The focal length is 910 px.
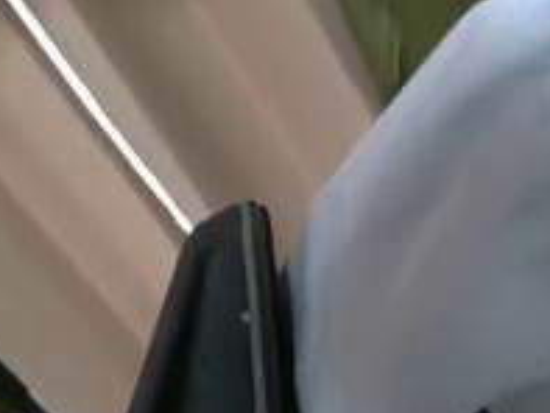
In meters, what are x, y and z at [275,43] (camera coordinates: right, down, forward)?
(-0.002, -0.133, 0.759)

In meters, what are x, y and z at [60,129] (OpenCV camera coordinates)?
(-0.178, -0.063, 0.740)

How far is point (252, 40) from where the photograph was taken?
751 millimetres

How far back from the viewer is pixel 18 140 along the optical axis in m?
0.730

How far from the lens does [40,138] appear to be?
736mm

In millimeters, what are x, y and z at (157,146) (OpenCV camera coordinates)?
(-102, -51, 775)

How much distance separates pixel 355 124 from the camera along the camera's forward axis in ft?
2.802

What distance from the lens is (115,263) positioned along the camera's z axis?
32.91 inches

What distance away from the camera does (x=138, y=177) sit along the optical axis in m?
0.787

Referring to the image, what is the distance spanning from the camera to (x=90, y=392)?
0.907 metres

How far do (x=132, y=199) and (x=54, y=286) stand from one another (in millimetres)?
107

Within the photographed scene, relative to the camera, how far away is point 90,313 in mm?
846

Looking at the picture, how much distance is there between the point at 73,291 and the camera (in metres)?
0.821

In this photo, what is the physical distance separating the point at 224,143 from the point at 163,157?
2.26 inches
